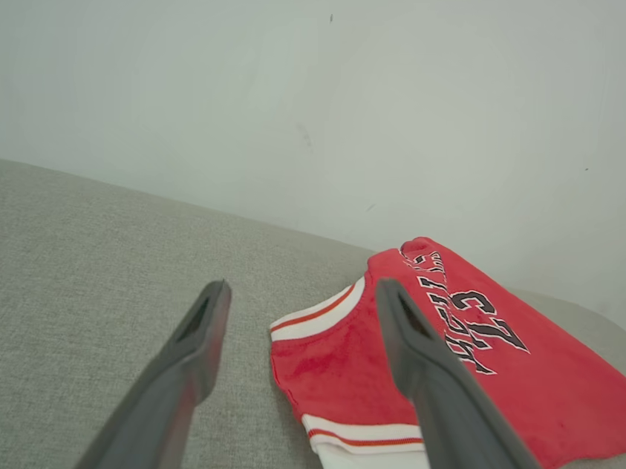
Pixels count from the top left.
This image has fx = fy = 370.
range to the spot at pixel (x=330, y=349): 23.0 centimeters.
camera-to-spot at pixel (x=484, y=61) distance: 56.9 centimeters.
3D distance between the spot at pixel (x=298, y=33) and the spot at pixel (x=26, y=29): 35.3 centimeters.
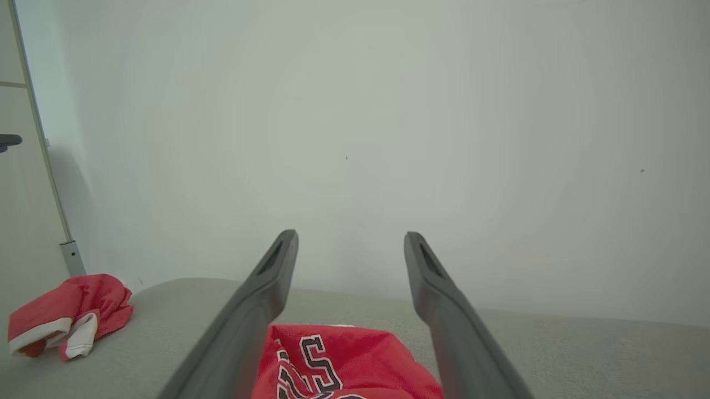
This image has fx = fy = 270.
range to the spot at pixel (x=261, y=277): 8.2 centimeters.
camera-to-spot at pixel (x=335, y=318) distance: 39.8 centimeters.
3D distance between the spot at pixel (x=156, y=267) and the spot at pixel (x=160, y=135): 45.1 centimeters.
